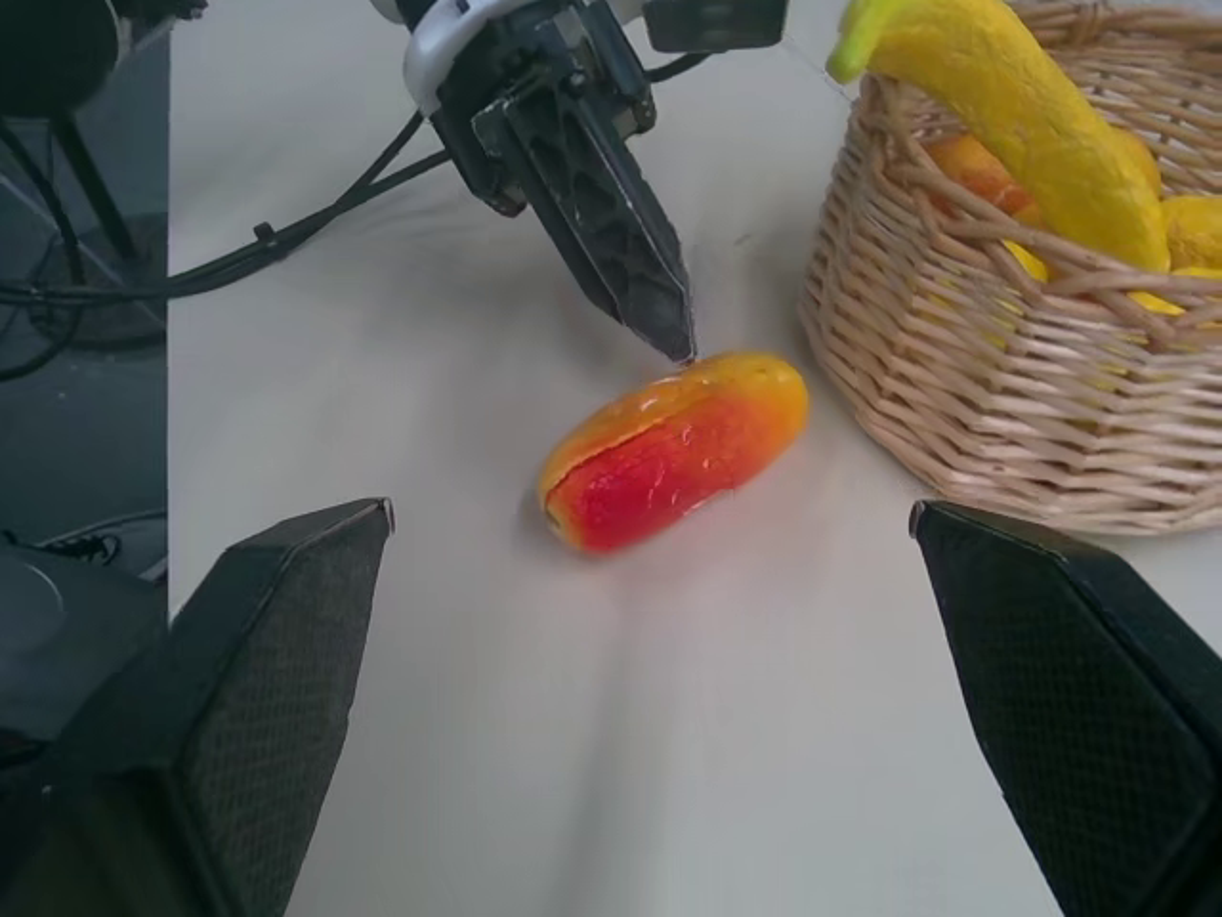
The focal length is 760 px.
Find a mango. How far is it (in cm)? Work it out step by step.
Location: (690, 438)
Endpoints: (548, 517), (799, 374)
Apparent size = √((799 - 548)² + (517 - 374)²) = 289 px
Real size ≈ 9.8 cm
Depth = focal length × real size / apparent size = 760 × 9.8 / 289 = 25.8 cm
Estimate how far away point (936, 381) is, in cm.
25.4
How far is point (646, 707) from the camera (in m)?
0.226
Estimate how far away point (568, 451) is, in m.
0.235
